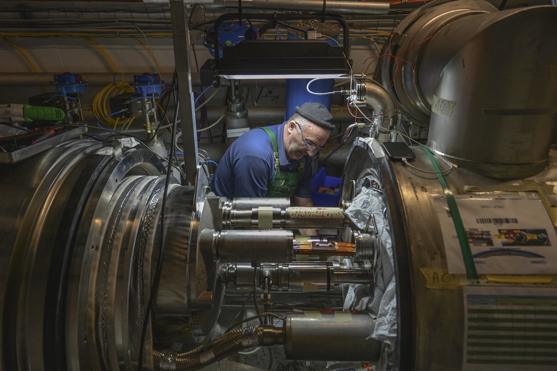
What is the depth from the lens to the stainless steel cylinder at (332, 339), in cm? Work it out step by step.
Edge pixels: (283, 343), (380, 343)
Real size across the line of sight ≈ 24.7 cm
Size in pixels = 380 - 283 = 97 px
Focal length ≈ 370 px
Distance = focal length * real size / size in pixels = 370 * 24.7 / 97 = 94.2 cm
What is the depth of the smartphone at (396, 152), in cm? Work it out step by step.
Edge pixels: (381, 144), (415, 157)
Real size across the line of sight ≈ 10.3 cm
Size in pixels = sqrt((415 - 381)^2 + (157 - 144)^2) = 36 px
Distance = focal length * real size / size in pixels = 370 * 10.3 / 36 = 105.9 cm
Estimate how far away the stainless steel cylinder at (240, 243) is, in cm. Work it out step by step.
Edge pixels: (199, 245), (292, 246)
Real size across the line of sight ≈ 25.7 cm
Size in pixels = sqrt((292 - 199)^2 + (246 - 245)^2) = 93 px
Distance = focal length * real size / size in pixels = 370 * 25.7 / 93 = 102.2 cm
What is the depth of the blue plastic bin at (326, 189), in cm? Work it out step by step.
Edge pixels: (324, 167), (324, 207)
Real size across the line of sight ≈ 27.1 cm
Size in pixels = 207 - 167 = 40 px
Distance = focal length * real size / size in pixels = 370 * 27.1 / 40 = 250.7 cm
